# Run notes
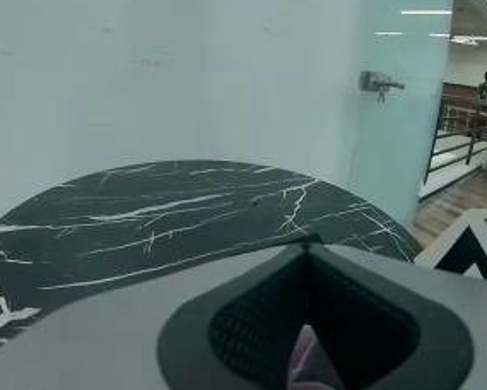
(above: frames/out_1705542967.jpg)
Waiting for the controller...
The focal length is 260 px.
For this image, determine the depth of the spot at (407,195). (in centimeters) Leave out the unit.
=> 145.9
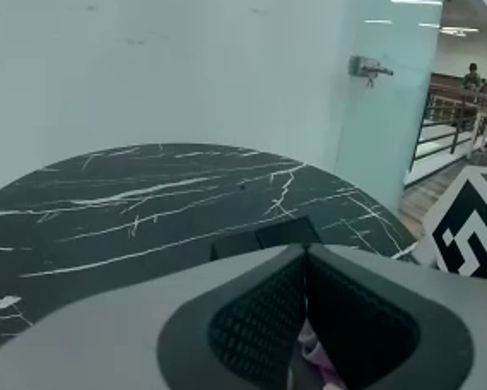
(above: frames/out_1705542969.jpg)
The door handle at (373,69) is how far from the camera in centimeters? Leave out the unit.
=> 76.6
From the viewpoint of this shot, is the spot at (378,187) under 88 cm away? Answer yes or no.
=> no
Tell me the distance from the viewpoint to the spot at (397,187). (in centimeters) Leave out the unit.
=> 158.4
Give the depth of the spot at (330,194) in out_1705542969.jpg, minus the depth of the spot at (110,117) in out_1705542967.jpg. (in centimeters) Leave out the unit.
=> -11.4
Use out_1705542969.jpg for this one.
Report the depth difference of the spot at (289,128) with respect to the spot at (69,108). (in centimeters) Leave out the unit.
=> 34.3
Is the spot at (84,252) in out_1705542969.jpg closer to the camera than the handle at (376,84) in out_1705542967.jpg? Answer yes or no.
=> yes
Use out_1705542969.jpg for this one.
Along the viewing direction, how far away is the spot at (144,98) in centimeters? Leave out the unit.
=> 68.7
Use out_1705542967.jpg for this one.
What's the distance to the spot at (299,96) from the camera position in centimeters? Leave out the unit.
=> 87.5
